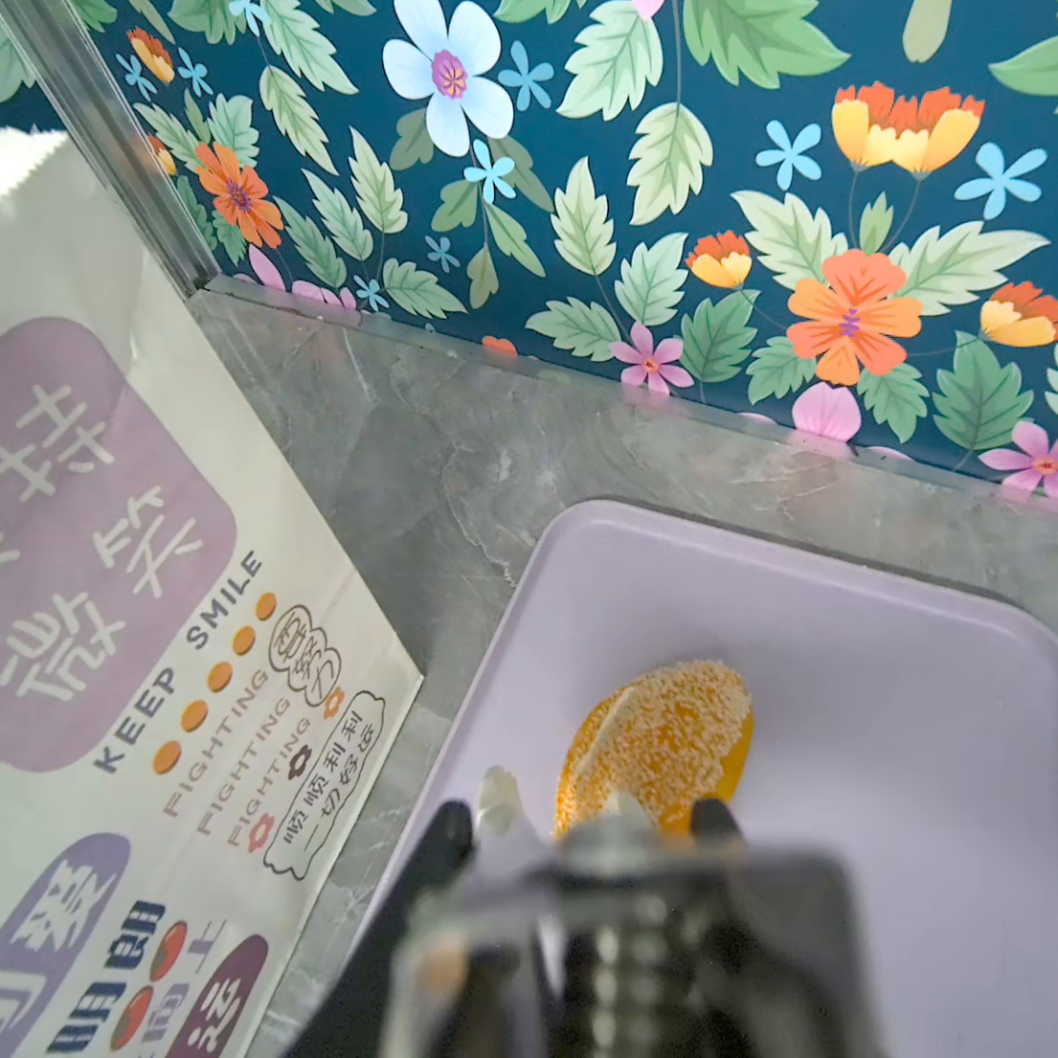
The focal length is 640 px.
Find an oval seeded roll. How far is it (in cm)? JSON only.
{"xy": [664, 740], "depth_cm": 25.4}
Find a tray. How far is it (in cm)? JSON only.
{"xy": [920, 749], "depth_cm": 29.0}
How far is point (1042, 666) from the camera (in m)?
0.305
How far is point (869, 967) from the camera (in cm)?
24.6
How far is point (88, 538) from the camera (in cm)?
14.7
